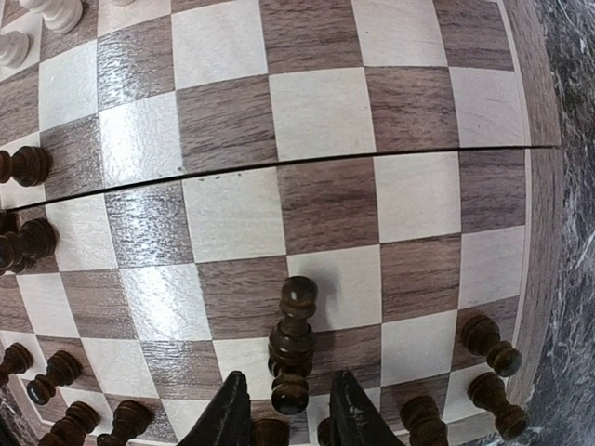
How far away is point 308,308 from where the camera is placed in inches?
3.57

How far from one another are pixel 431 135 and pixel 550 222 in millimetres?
66

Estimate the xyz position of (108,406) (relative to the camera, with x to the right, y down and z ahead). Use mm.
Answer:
(-85, 86, 117)

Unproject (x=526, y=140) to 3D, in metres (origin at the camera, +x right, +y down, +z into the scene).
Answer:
(0.089, -0.031, 0.094)

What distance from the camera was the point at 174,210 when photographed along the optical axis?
10.0 cm

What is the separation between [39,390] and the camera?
0.088m

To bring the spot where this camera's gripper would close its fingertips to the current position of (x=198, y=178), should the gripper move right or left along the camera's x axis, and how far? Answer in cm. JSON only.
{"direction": "left", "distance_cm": 2.9}

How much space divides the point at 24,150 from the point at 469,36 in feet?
0.547

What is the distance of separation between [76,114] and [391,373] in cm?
15.4

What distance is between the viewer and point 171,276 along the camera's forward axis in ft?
0.342

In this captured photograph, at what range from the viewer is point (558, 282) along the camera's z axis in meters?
0.131

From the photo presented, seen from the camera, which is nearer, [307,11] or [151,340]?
[307,11]

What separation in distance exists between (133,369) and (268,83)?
121 millimetres

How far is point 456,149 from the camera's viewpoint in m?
0.097

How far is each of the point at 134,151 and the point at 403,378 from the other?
131 mm

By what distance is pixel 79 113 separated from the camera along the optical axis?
9.4 cm

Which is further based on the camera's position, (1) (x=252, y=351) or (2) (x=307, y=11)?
(1) (x=252, y=351)

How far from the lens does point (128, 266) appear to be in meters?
0.104

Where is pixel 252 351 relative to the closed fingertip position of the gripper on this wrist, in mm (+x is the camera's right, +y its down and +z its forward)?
(-14, -6, 15)

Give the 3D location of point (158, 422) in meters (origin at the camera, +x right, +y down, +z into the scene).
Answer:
(-0.059, 0.090, 0.117)

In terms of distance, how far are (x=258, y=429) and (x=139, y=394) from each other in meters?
0.053

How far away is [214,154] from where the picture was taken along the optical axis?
3.82 inches

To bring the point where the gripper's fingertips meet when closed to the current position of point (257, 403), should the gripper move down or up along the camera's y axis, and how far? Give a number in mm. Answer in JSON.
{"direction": "down", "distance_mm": 20}

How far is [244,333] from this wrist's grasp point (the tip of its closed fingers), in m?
0.025
